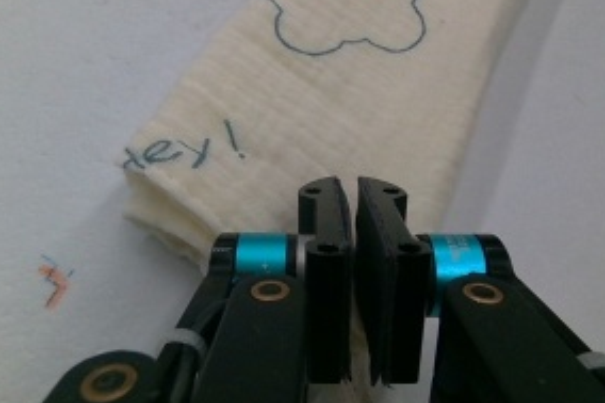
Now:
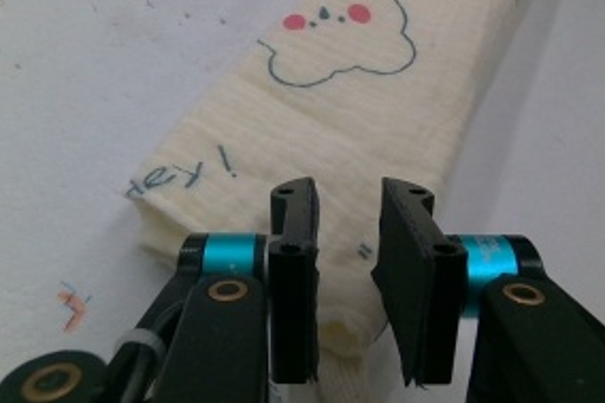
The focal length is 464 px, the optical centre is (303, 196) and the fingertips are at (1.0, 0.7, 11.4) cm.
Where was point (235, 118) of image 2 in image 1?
[241, 86]
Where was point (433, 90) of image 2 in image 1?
[443, 70]
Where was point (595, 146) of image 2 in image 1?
out of view
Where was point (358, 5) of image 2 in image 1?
out of view
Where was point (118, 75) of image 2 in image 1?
[101, 35]
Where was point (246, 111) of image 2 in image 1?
[252, 79]
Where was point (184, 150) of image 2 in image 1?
[189, 122]
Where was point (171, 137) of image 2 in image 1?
[172, 103]
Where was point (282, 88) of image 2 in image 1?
[289, 54]
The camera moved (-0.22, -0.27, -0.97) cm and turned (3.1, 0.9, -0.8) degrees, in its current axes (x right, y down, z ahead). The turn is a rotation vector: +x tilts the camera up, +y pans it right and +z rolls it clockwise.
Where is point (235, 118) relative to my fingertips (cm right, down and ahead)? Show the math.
In image 1: (241, 86)
Lens distortion: small
Corrected for the turn = (241, 86) rotated by (-3.1, -0.9, 0.8) degrees = (236, 111)
Disparity in y = 111 - 118 = -7 px, too small to triangulate
Depth by eye ≈ 12.4 cm
Right of the camera = (x - centre x) × depth / focal length = (235 - 303) × 12.4 / 464 = -1.8 cm
Down from the camera = (y - centre y) × depth / focal length = (118 - 196) × 12.4 / 464 = -2.1 cm
Offset = (right, down, depth) - fingertips = (-1.8, -2.1, 12.4) - (1.0, 0.7, 11.4) = (-2.8, -2.8, 1.0) cm
Would closing now pinch that exact spot? no
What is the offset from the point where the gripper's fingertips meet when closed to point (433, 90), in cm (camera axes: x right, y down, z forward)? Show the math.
In image 1: (443, 70)
Lens distortion: small
Corrected for the turn = (443, 70) rotated by (-3.1, -0.9, 0.8) degrees = (435, 99)
Disparity in y = 99 - 90 = 9 px, too small to triangulate
Depth by eye ≈ 14.4 cm
Right of the camera = (x - centre x) × depth / focal length = (433 - 303) × 14.4 / 464 = 4.0 cm
Down from the camera = (y - centre y) × depth / focal length = (90 - 196) × 14.4 / 464 = -3.3 cm
Offset = (right, down, depth) - fingertips = (4.0, -3.3, 14.4) - (1.0, 0.7, 11.4) = (3.0, -4.0, 3.0) cm
Would closing now pinch that exact spot? no
